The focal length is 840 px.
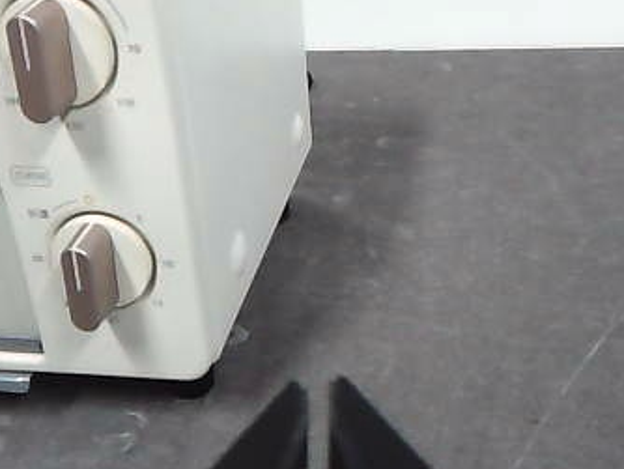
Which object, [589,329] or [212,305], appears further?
[589,329]

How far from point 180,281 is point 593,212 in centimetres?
26.3

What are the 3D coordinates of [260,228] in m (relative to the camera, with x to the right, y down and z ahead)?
(-0.023, -0.003, 0.369)

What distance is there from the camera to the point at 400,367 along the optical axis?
0.354 meters

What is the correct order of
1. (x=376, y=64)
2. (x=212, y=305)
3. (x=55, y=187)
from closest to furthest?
(x=55, y=187)
(x=212, y=305)
(x=376, y=64)

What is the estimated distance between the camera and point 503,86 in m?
0.634

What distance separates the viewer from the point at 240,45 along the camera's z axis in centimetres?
32.6

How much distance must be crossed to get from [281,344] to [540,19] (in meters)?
0.444

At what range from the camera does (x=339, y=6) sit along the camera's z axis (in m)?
0.714

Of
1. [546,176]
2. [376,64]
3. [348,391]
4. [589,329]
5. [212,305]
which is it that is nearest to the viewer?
[348,391]

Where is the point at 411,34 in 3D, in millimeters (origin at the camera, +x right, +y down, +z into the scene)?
(86, -172, 718)

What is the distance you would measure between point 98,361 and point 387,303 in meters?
0.142

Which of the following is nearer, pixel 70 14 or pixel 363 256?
pixel 70 14

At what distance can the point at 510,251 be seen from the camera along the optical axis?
42.8cm

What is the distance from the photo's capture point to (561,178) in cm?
49.7

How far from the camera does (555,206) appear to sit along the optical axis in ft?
1.534

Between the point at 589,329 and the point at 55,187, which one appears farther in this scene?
the point at 589,329

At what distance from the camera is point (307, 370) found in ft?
1.165

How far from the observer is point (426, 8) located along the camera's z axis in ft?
2.309

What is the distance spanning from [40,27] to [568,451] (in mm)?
229

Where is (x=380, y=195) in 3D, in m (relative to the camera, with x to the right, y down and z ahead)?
(0.040, -0.023, 0.491)

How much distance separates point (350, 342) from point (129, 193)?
0.138m

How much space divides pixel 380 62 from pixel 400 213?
0.872 ft
